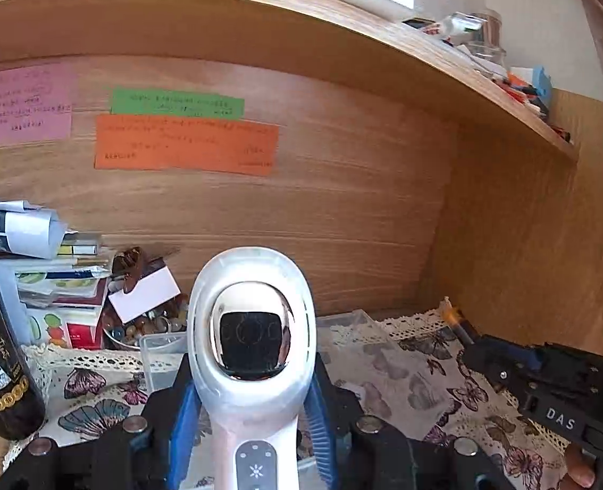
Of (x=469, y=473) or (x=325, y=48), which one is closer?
(x=469, y=473)

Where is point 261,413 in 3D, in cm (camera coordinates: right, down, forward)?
(-1.1, 5.1, 8.9)

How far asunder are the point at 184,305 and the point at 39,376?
191 millimetres

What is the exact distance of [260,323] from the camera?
9.8 cm

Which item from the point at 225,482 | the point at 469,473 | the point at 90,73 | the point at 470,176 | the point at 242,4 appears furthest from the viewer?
the point at 470,176

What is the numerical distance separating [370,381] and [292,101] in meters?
0.35

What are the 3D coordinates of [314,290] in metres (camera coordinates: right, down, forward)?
(0.020, 0.070, 0.499)

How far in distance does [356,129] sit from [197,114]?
0.20 metres

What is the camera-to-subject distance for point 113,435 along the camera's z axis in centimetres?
6.0

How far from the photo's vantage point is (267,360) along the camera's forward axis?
0.311 feet

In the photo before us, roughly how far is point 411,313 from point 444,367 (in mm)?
109

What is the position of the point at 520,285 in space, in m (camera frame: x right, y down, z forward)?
(0.319, 0.047, 0.390)

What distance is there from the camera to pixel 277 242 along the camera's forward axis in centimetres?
43.8

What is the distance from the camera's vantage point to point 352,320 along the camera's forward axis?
0.38m

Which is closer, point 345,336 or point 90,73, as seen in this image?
point 90,73

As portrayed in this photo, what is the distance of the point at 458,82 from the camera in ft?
0.63

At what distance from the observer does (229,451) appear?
0.08m

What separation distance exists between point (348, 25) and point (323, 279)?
0.39 metres

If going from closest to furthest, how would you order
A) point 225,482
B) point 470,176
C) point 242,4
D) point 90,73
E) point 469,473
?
1. point 469,473
2. point 225,482
3. point 242,4
4. point 90,73
5. point 470,176

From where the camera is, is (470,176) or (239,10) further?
(470,176)

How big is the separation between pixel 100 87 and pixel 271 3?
0.808 feet

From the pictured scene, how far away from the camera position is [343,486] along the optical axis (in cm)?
6.1

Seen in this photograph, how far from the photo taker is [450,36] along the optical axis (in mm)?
174
